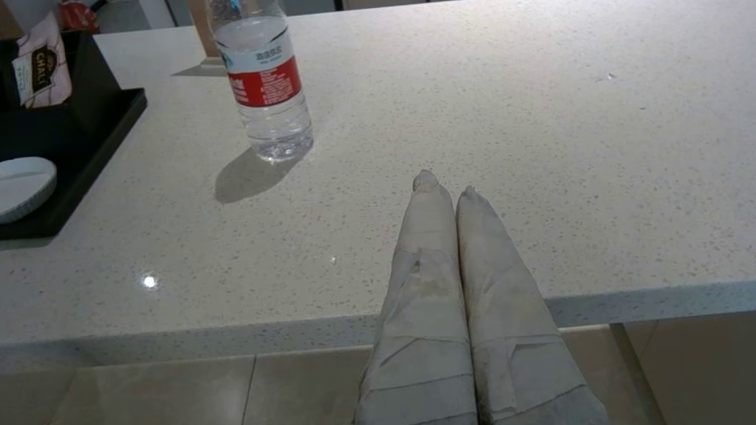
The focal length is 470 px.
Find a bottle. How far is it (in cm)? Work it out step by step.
Position in the image: (265, 69)
Endpoints: (227, 72), (293, 52)
Apparent size = sqrt((293 - 227)**2 + (72 - 52)**2) = 69 px
True size ~ 6.0 cm
Depth = focal length * true size / apparent size = 470 * 6.0 / 69 = 40.9 cm
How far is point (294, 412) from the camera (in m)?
1.21
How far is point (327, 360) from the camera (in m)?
1.29
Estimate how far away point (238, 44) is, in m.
0.39
